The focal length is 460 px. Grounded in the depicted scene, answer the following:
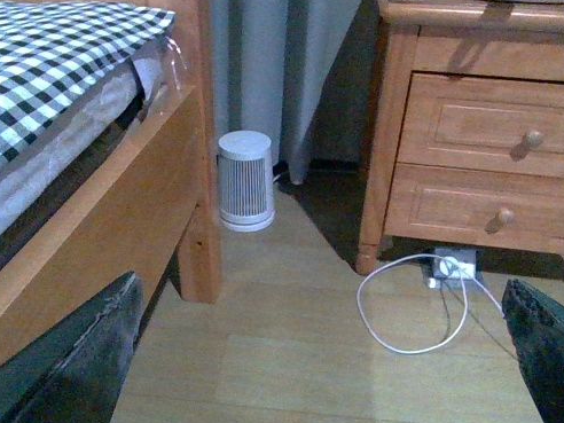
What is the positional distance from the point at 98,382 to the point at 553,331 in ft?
0.273

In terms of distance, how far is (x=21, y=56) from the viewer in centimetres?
33.1

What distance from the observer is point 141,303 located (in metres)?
0.097

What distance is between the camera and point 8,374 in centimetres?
7.0

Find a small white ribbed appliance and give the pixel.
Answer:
(245, 182)

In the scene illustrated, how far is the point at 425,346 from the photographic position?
30.24 inches

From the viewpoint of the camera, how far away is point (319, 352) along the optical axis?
0.758 metres

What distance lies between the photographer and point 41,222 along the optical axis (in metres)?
0.321

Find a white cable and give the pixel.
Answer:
(408, 351)

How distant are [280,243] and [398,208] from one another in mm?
287

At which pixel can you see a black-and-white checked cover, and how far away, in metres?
(8, 53), 0.333 metres

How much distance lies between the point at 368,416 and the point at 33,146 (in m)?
0.578

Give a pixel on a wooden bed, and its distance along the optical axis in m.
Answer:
[100, 226], 0.356 m

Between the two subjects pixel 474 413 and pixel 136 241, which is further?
pixel 474 413

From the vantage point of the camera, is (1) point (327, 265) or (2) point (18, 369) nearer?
(2) point (18, 369)

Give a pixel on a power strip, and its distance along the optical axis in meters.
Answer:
(453,265), 0.891 meters

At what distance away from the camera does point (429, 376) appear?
0.722 m

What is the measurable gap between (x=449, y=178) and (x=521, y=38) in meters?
0.233

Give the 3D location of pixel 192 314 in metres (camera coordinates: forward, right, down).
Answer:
(0.816, -0.159, 0.182)

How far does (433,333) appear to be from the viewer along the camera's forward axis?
31.12 inches

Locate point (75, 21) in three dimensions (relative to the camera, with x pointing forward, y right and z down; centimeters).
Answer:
(43.2, -19.9, -18.3)

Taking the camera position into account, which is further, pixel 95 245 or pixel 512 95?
pixel 512 95
